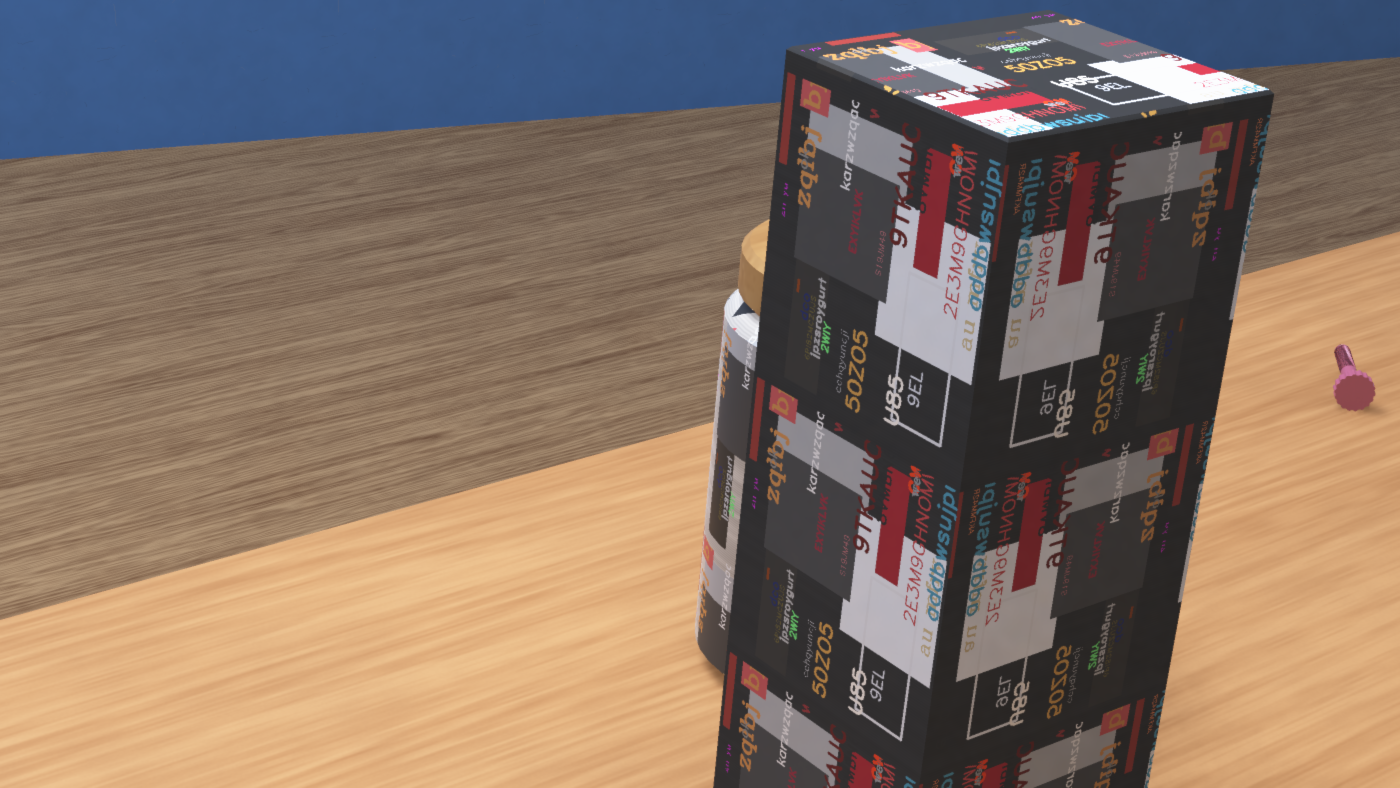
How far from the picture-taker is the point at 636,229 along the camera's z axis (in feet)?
9.457

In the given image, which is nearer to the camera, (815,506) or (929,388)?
(929,388)

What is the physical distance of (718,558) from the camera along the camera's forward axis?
666mm

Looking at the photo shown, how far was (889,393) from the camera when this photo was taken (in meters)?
0.514

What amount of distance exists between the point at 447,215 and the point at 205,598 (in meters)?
2.195

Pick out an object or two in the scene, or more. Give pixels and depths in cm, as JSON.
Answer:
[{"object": "bolt", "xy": [1351, 382], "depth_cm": 88.7}]

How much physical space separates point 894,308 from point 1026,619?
77mm

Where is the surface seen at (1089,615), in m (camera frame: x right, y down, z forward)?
(0.086, 0.049, 0.546)

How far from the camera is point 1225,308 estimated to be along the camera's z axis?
1.757ft

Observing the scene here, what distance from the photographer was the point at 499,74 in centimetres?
317.4

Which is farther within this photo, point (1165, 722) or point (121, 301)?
point (121, 301)

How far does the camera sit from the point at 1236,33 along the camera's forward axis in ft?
12.147

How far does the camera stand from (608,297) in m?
2.682

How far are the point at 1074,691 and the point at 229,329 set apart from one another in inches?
80.59

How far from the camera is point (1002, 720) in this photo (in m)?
0.541

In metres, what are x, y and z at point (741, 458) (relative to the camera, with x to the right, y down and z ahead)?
(0.011, 0.017, 0.648)

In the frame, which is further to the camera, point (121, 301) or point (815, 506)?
point (121, 301)

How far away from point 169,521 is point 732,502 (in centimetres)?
154.6
